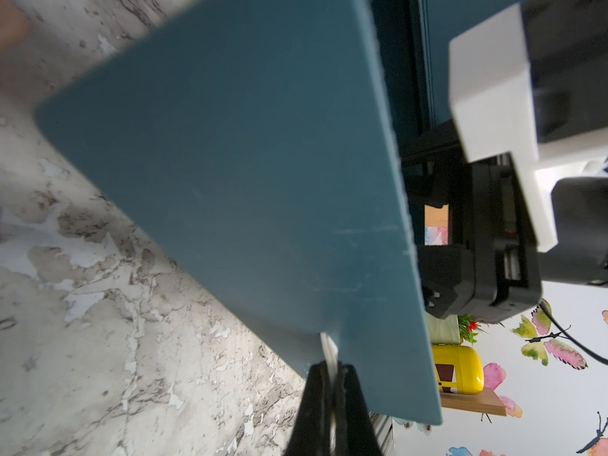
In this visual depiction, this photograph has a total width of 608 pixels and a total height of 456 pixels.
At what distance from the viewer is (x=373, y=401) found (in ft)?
0.452

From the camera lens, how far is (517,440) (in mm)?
478

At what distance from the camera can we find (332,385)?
8.2cm

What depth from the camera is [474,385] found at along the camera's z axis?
0.389 meters

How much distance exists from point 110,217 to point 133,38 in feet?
0.323

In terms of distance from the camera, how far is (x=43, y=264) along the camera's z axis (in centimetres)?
11.3

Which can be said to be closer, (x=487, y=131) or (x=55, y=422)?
(x=487, y=131)

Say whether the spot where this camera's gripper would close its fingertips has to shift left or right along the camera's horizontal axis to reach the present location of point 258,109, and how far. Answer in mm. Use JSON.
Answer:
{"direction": "left", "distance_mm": 17}

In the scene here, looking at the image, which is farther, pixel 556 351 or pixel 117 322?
pixel 556 351

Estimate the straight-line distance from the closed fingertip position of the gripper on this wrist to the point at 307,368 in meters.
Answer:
0.040

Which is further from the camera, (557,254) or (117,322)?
(117,322)

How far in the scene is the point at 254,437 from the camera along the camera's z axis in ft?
0.665

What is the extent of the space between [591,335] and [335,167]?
740mm

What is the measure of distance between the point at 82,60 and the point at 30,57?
0.020 metres

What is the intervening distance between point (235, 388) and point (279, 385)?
5.9 cm

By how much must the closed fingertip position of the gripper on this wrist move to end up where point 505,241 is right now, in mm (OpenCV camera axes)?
(77, -47, 7)

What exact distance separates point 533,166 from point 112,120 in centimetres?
10.4

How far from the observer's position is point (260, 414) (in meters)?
0.212

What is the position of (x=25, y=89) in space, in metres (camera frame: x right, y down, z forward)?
(-0.111, -0.052, 0.115)

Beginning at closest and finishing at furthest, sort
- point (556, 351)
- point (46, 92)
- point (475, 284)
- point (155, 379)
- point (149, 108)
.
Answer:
1. point (149, 108)
2. point (475, 284)
3. point (46, 92)
4. point (155, 379)
5. point (556, 351)

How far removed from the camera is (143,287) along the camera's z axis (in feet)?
0.476

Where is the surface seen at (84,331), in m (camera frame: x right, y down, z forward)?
(-0.096, 0.043, 0.122)

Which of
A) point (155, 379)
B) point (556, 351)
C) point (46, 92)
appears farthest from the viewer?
point (556, 351)

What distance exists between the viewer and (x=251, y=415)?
0.667 feet

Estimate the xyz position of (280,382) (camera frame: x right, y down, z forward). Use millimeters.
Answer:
(-21, 135, 239)

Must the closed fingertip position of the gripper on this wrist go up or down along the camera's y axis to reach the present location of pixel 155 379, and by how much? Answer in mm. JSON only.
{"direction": "down", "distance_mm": 24}
